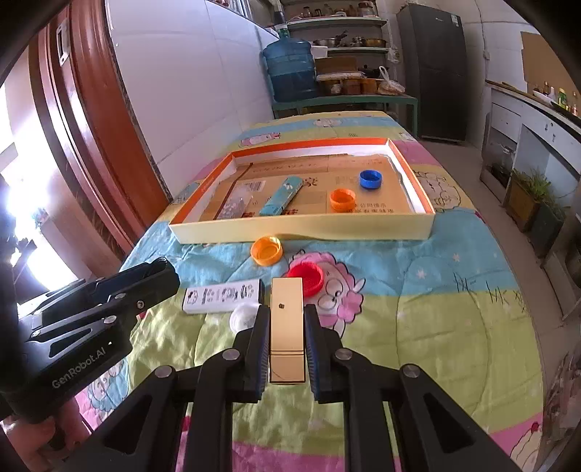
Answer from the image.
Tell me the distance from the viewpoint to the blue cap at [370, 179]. 27.7 cm.
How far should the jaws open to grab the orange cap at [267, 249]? 3.2 cm.
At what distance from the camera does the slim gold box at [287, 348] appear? 10.1 cm.
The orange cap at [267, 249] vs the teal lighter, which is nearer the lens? The orange cap.
